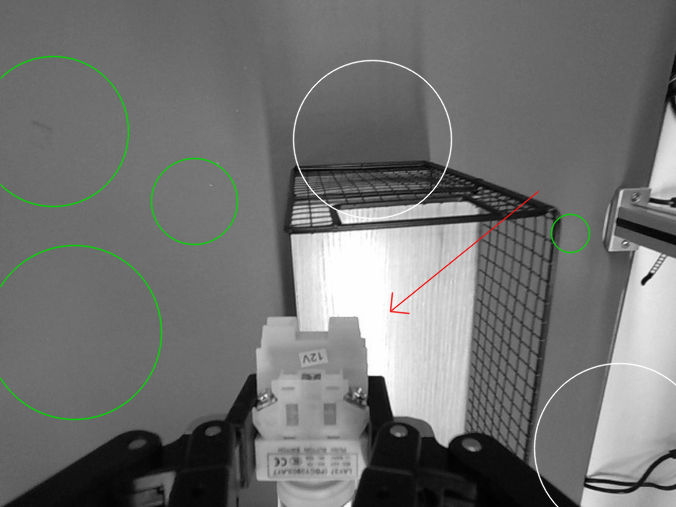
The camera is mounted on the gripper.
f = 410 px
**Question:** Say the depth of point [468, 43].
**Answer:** 0.432m, roughly.

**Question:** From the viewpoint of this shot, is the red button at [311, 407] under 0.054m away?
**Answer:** No.

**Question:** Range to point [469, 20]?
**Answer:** I'd estimate 0.425m.

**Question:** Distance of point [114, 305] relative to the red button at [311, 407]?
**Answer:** Just about 0.443m.

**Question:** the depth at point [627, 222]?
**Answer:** The depth is 0.487m.

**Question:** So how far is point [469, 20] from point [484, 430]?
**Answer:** About 0.457m, straight-line.

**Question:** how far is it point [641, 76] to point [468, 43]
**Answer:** It comes to 0.209m.

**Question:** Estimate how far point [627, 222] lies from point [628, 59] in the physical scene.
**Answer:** roughly 0.183m

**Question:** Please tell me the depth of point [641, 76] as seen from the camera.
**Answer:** Roughly 0.461m from the viewpoint.

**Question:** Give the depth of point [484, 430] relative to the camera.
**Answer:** Around 0.481m.

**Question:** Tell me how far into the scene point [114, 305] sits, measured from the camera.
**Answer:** About 0.487m.

